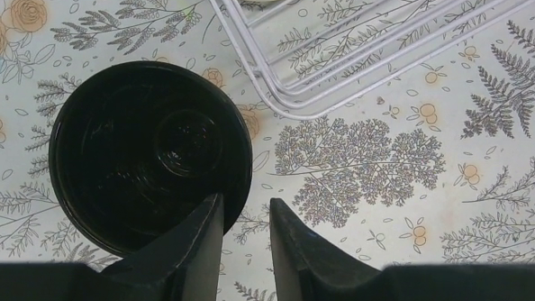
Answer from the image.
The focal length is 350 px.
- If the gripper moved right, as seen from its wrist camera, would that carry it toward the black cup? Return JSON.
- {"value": "no"}
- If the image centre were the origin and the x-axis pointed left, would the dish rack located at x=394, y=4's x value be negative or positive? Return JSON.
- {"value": "negative"}
